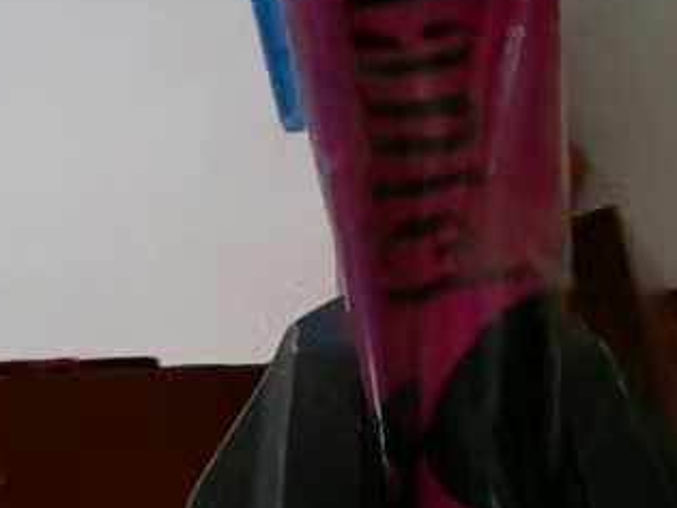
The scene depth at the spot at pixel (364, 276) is 6.5 centimetres.
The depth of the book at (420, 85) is 6.5 centimetres.
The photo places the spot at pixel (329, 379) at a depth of 7.0 centimetres.
